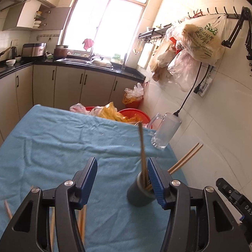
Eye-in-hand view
* **measured distance the blue cloth seen at (50,147) to the dark holder seen at (140,191) (inches):** 12.0
* **the spot at (103,36) z distance from camera (inches):** 57.5
* **the blue cloth seen at (50,147) z-depth (inches):** 12.9
* **the spot at (72,102) depth value (inches):** 55.6
* **direct distance the spot at (211,185)–the spot at (89,39) (inches):** 75.4
* **closest to lens, the spot at (47,44) or the dark holder seen at (140,191):** dark holder seen at (140,191)
